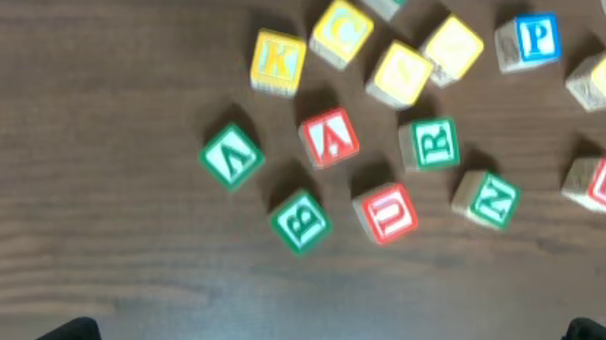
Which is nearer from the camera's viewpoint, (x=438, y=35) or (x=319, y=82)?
(x=438, y=35)

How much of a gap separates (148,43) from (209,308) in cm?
18.1

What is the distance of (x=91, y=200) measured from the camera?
0.314 metres

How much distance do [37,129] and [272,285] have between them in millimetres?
183

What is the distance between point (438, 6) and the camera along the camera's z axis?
0.336m

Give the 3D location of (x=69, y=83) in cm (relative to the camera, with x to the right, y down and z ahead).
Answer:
(-15.0, -5.5, 31.4)

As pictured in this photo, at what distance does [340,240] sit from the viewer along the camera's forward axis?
32.8 centimetres

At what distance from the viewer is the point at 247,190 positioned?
0.323 metres

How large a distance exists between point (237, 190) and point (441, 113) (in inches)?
6.06

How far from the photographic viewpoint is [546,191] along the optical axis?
342 millimetres

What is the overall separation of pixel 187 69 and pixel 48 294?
171 mm

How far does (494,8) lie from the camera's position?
340 millimetres

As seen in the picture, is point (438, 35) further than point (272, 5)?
No

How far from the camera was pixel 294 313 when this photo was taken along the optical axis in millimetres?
325

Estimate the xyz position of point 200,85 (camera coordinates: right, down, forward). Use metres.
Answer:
(-0.068, -0.056, 0.321)

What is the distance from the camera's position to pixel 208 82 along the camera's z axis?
0.322m

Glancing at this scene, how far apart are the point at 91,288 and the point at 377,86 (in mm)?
227

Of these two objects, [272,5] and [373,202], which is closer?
[373,202]

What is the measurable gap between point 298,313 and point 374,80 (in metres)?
0.164

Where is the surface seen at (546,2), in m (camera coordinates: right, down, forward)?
(0.181, -0.125, 0.344)

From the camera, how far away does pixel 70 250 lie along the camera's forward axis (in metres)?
0.313
